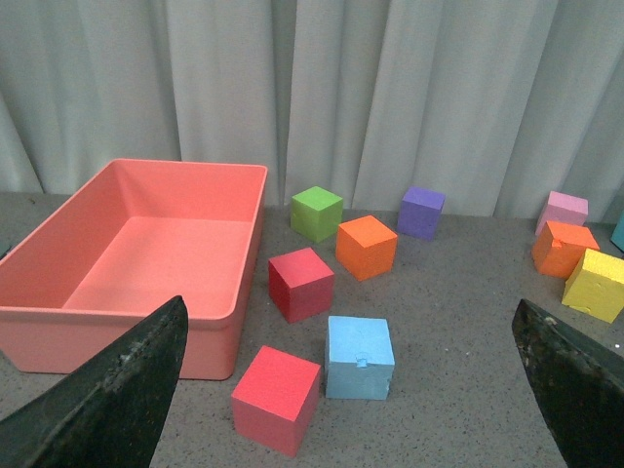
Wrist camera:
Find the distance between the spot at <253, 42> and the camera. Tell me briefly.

The spot at <253, 42> sits about 569 millimetres away.

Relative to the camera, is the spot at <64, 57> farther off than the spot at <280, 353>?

Yes.

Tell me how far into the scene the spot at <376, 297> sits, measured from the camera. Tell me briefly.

Close to 522 millimetres.

